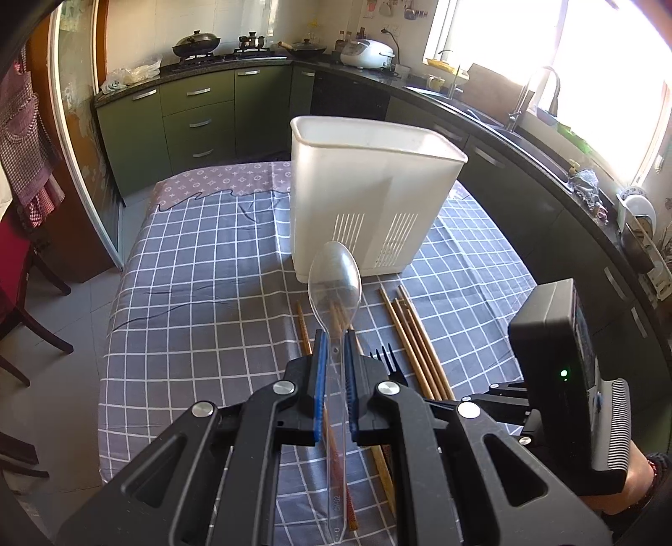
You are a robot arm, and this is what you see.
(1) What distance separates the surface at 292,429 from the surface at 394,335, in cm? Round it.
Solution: 20 centimeters
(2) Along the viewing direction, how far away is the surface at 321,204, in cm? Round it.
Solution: 19 centimeters
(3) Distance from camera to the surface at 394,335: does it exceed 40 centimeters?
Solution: no
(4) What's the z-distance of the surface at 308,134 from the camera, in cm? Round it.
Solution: 19 centimeters
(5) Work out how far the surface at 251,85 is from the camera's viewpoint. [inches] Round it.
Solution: 49 inches
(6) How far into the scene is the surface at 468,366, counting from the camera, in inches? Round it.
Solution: 9 inches
